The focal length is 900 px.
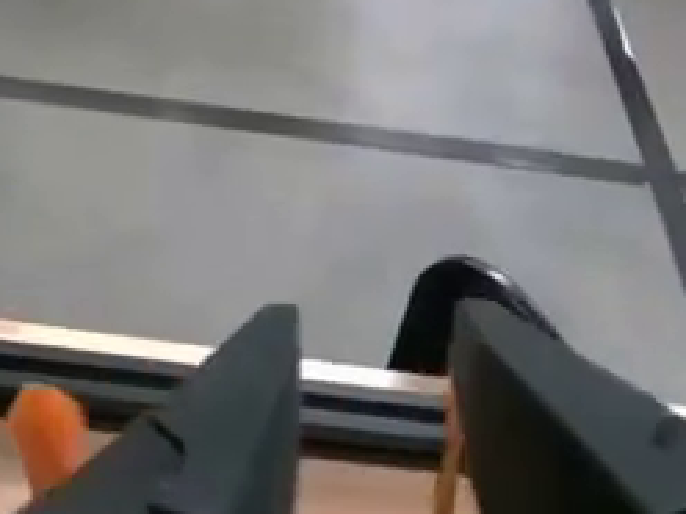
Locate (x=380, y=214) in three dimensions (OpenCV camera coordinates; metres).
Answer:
(0.069, -0.084, 1.708)

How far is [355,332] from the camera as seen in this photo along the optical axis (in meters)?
1.487

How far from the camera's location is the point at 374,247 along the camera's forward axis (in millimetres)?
1638

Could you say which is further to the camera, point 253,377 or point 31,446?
point 31,446

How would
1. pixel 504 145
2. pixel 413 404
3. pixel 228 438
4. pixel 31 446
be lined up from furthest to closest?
pixel 504 145, pixel 413 404, pixel 31 446, pixel 228 438

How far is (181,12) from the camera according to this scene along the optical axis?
209.4 centimetres

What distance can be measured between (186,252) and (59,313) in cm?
24.5

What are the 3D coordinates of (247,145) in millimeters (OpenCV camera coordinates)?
(-192, -227, 1784)

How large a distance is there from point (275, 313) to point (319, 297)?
1.434m

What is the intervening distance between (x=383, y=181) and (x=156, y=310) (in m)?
0.554

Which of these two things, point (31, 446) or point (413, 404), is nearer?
point (31, 446)

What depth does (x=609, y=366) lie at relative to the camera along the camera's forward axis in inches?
60.03

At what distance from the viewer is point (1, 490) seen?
0.301 metres

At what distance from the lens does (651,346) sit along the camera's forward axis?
61.84 inches

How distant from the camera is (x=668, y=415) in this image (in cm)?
7.7

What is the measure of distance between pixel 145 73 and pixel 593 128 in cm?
100.0

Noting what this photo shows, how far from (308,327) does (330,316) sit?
0.158 ft

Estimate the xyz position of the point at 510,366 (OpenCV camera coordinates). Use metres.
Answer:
(0.016, 0.010, 0.087)

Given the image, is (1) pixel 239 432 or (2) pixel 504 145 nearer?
(1) pixel 239 432

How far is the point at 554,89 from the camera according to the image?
6.912 ft

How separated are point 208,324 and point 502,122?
87.4 centimetres

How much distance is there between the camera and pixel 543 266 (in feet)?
5.480

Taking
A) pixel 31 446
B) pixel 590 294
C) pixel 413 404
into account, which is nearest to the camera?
pixel 31 446
